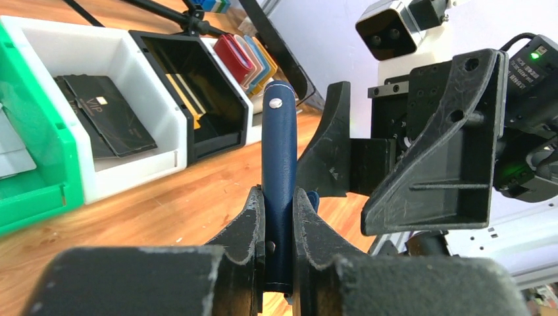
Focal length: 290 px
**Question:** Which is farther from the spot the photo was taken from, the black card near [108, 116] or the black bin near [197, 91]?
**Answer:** The black bin is farther.

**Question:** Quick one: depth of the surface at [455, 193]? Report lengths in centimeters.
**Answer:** It's about 17 centimeters away.

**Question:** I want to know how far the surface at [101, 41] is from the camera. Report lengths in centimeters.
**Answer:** The depth is 33 centimeters.

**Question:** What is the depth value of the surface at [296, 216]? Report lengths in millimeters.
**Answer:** Depth: 106 millimeters.

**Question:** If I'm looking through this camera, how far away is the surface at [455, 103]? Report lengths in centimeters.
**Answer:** 16 centimeters.

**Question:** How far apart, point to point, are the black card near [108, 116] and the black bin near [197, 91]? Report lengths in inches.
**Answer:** Roughly 7 inches.

